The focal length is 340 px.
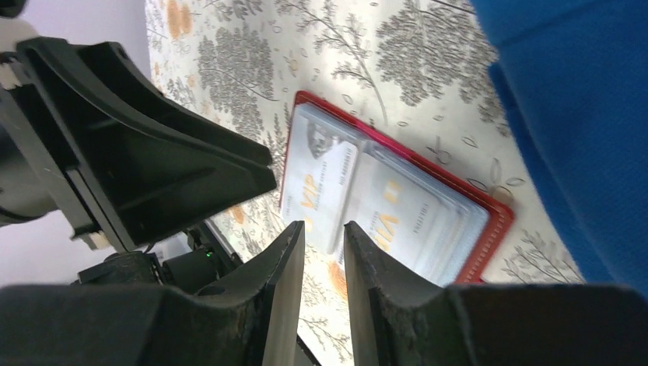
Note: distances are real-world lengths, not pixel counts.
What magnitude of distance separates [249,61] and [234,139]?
0.332ft

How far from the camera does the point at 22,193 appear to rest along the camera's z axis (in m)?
0.16

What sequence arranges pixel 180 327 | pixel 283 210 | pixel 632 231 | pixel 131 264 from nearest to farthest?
pixel 180 327 < pixel 632 231 < pixel 283 210 < pixel 131 264

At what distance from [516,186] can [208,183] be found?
0.15 m

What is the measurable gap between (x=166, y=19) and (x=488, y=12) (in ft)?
1.40

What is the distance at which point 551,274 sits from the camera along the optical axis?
13.8 centimetres

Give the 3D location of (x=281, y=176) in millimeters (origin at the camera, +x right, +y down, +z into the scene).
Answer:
(-36, -6, 286)

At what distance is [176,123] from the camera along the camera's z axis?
0.21 metres

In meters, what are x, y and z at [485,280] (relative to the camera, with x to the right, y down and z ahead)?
(0.078, 0.047, 0.161)

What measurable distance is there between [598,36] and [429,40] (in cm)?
8.0

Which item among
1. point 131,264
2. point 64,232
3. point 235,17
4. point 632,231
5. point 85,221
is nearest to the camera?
point 632,231

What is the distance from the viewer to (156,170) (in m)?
0.17

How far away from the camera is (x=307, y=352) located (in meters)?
0.32

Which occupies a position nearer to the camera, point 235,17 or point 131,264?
point 235,17

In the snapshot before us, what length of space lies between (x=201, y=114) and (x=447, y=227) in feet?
1.07

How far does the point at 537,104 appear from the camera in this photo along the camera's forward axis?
0.336ft

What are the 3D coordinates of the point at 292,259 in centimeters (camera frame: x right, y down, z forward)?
(-0.9, 2.3, 10.2)

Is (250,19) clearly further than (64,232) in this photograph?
No

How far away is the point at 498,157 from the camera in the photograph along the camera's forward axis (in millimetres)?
144

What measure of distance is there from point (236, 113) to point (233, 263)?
0.641 feet

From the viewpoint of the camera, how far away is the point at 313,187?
0.751 feet

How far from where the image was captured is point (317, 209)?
232 millimetres

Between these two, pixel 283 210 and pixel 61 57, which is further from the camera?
pixel 283 210
